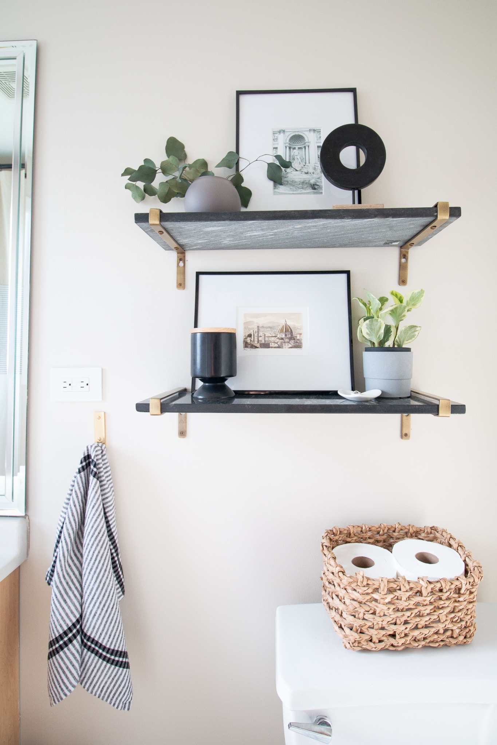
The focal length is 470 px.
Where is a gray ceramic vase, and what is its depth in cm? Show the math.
Location: (212, 196)
Opposite edges: (185, 194), (239, 196)
Apparent size = sqrt((239 - 185)^2 + (196 - 194)^2) = 54 px
Real size: about 9.5 cm
Distance from the camera = focal length * real size / apparent size = 470 * 9.5 / 54 = 82.7 cm
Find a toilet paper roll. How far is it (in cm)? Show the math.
Location: (427, 560)
Opposite edges: (392, 553), (464, 567)
Apparent size = sqrt((464 - 392)^2 + (567 - 553)^2) = 73 px
Real size: about 12.4 cm
Distance from the camera = focal length * real size / apparent size = 470 * 12.4 / 73 = 79.8 cm
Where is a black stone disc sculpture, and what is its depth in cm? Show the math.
Location: (360, 142)
Opposite edges: (326, 179), (378, 135)
Apparent size = sqrt((378 - 326)^2 + (179 - 135)^2) = 68 px
Real size: about 12.1 cm
Distance from the camera = focal length * real size / apparent size = 470 * 12.1 / 68 = 83.6 cm
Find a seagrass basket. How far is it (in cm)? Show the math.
Location: (400, 596)
Opposite edges: (321, 578), (474, 612)
Apparent size = sqrt((474 - 321)^2 + (612 - 578)^2) = 157 px
Real size: about 25.1 cm
Distance from the camera = focal length * real size / apparent size = 470 * 25.1 / 157 = 75.1 cm
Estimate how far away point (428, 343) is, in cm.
94.1
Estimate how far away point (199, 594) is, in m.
0.960
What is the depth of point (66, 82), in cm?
95.3
